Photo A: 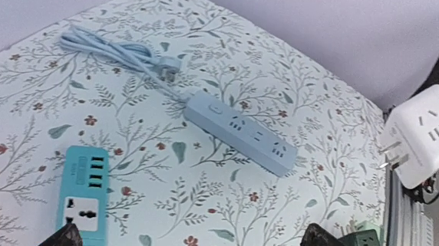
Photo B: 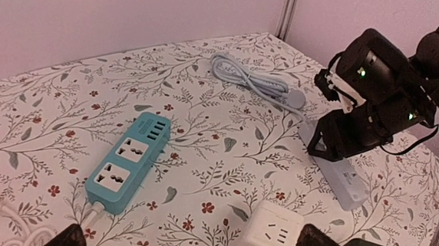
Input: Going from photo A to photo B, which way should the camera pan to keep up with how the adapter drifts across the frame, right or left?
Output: left
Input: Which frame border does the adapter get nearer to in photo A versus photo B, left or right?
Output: right
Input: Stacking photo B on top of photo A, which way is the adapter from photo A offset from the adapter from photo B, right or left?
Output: right
